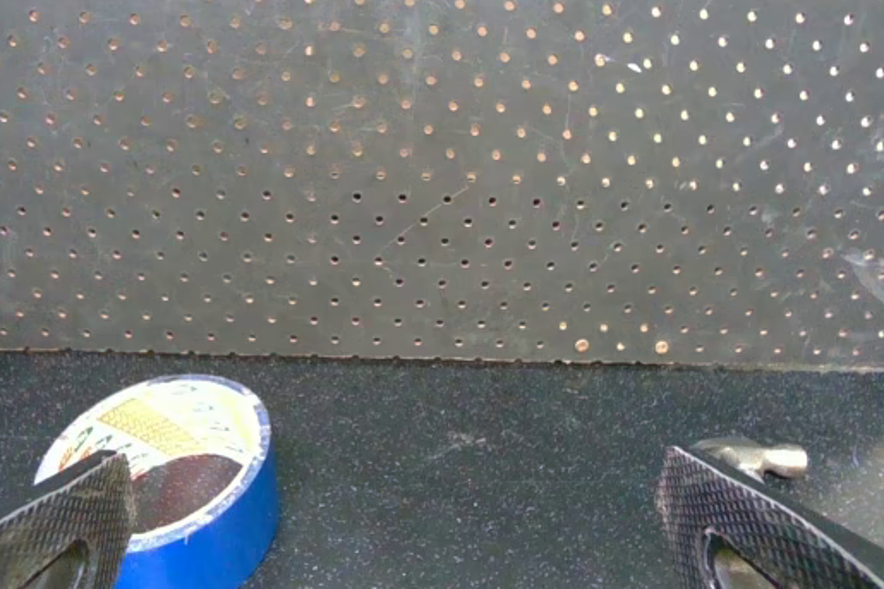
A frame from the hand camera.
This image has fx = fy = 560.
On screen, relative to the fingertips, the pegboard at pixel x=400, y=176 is higher.
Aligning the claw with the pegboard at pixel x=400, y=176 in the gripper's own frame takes 0.2 cm to the left and 2.1 cm down.
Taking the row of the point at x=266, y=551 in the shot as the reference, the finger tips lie above it.
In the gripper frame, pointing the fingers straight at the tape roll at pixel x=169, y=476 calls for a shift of 11.4 cm to the left and 13.9 cm down.
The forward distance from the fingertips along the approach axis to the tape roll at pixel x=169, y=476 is 12.3 cm.
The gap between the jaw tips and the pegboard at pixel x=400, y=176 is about 23.3 cm.
